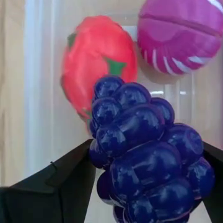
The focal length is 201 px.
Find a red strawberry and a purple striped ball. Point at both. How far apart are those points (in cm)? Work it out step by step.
Red strawberry: at (98, 62), depth ≈ 10.7 cm
Purple striped ball: at (181, 31), depth ≈ 10.8 cm
Gap across the image ≈ 4.8 cm
Depth gap = 10.8 - 10.7 = 0.1 cm
Total distance = √(gap across the image² + depth gap²) = √(4.8² + 0.1²) = 4.8 cm
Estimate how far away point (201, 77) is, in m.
0.151
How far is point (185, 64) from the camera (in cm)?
11.5
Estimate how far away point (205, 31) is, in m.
0.106
